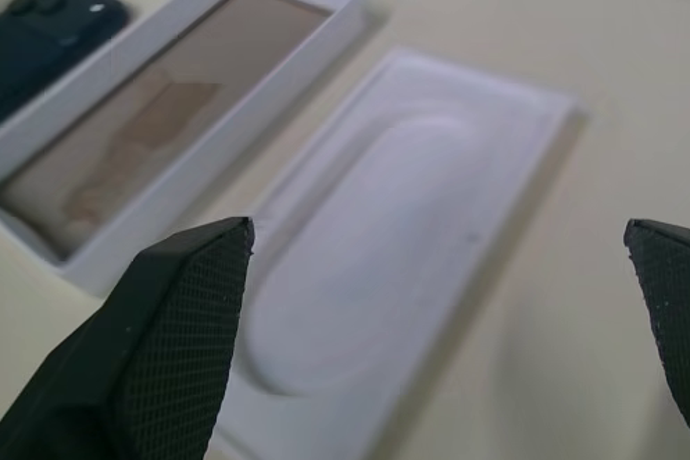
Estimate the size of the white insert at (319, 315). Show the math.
Physical size ≈ 16.3 cm
Endpoints: (235, 457), (467, 70)
Size in the image = sqrt((467 - 235)^2 + (457 - 70)^2) = 451 px
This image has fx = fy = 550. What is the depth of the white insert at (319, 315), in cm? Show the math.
Depth = focal length * physical size / size in the image = 550 * 16.3 / 451 = 19.9 cm
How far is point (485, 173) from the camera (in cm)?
19.5
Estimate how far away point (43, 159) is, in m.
0.251
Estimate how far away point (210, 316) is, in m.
0.078
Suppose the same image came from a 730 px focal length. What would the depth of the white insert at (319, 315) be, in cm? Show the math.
Depth = focal length * physical size / size in the image = 730 * 16.3 / 451 = 26.4 cm
